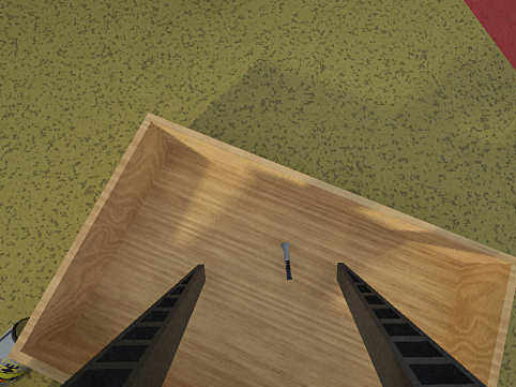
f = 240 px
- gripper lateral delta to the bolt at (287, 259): Right: 1.1 cm.
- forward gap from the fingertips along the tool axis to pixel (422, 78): 8.1 cm.
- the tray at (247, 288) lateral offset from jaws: Left: 1.7 cm.
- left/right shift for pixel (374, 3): Right: 9.8 cm.
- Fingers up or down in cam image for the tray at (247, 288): Down.
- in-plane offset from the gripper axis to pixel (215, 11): Left: 5.0 cm, up: 20.3 cm.
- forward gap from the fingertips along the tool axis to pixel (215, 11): 11.2 cm.
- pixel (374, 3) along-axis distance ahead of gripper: 11.7 cm.
